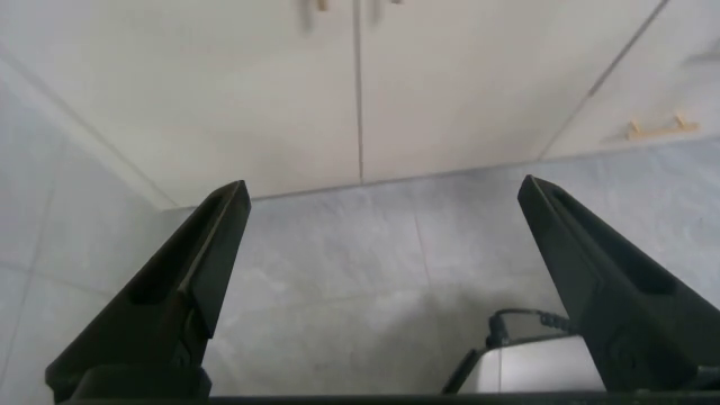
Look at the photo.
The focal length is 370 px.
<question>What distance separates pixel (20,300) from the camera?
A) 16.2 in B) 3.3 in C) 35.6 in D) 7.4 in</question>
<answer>A) 16.2 in</answer>
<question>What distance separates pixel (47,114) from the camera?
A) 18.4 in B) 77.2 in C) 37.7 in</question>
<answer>A) 18.4 in</answer>
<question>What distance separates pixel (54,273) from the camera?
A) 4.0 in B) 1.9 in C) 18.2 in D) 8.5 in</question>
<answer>C) 18.2 in</answer>
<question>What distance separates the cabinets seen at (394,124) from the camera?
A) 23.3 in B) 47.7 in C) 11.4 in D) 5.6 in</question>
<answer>A) 23.3 in</answer>
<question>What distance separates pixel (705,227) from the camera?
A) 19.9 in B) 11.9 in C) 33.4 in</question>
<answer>C) 33.4 in</answer>
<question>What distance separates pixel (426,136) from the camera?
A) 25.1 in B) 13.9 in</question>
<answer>A) 25.1 in</answer>
